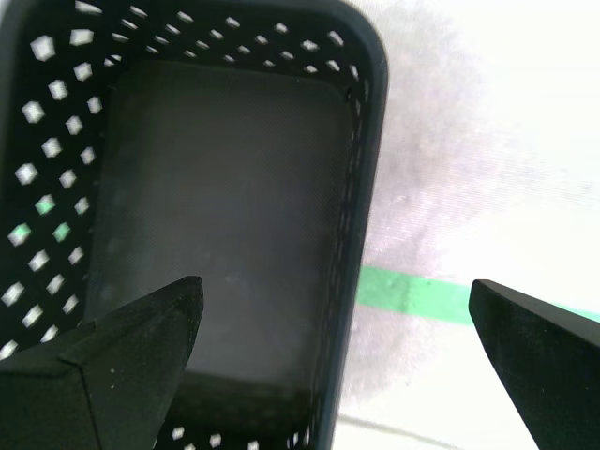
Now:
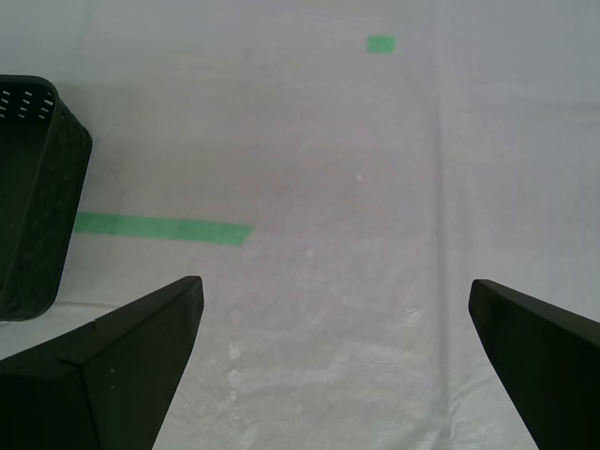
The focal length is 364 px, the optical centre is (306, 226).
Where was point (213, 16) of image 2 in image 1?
out of view
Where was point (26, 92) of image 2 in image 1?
[276, 23]
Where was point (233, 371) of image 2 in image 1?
out of view
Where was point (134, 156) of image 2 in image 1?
[439, 160]
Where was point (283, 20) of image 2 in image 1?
out of view
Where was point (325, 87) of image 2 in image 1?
out of view
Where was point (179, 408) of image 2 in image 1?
out of view
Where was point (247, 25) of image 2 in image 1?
out of view
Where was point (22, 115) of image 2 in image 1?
[232, 59]
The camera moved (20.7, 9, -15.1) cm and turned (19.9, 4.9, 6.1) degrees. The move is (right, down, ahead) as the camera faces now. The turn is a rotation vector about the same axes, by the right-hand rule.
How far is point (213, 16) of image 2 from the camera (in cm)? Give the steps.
Same point in image 1: out of view, so can't triangulate
Depth by eye ≈ 37.8 cm
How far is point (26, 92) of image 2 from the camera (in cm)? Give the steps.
Same point in image 1: (276, 23)
Lens distortion: small
Without the rotation = (276, 23) rotated by (-19.9, -4.9, -6.1) degrees = (236, 170)
Disparity in x = 236 − 26 = 210 px
Pixels from centre = 236 − 306 = -70 px
Depth = (focal length × move right − pixels from centre × move ahead) ÷ disparity = (364 × 20.7 − (-70) × (-15.1)) ÷ 210 = (7534.8 − 1057) ÷ 210 = 6477.8 ÷ 210 = 30.8 cm
